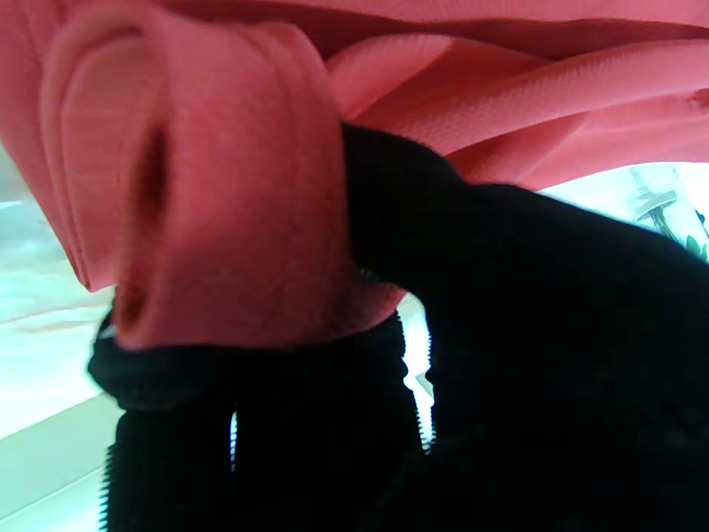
| the spot at column 55, row 267 depth value | 183 mm |
| camera range to the spot at column 22, row 410 | 364 mm |
| measured depth of the spot at column 156, row 428 | 84 mm |
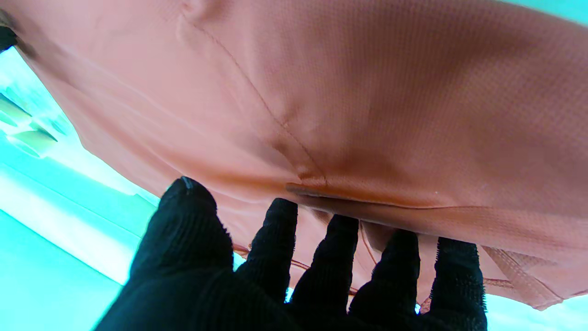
| the spot at column 7, row 244 depth value | 465 mm |
| camera range to the spot at column 103, row 231 | 497 mm |
| measured depth of the spot at column 37, row 195 | 528 mm |
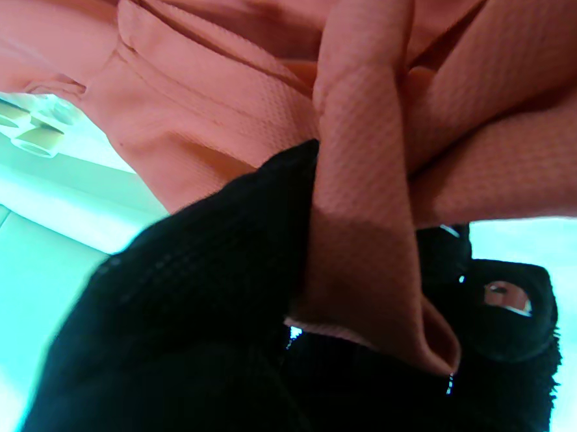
| the spot at column 68, row 193 depth value | 606 mm |
| camera range to the spot at column 39, row 154 | 689 mm |
| measured depth of the spot at column 88, row 217 | 569 mm |
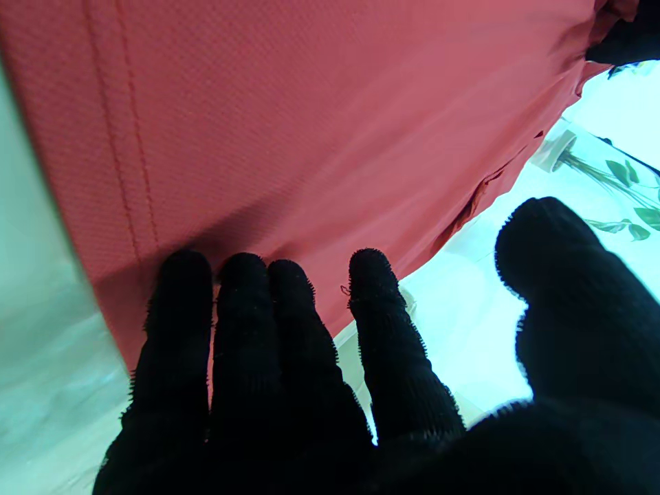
| the spot at column 255, row 85 depth value | 101 mm |
| camera range to the spot at column 35, row 199 | 80 mm |
| measured depth of the spot at column 623, row 234 | 778 mm |
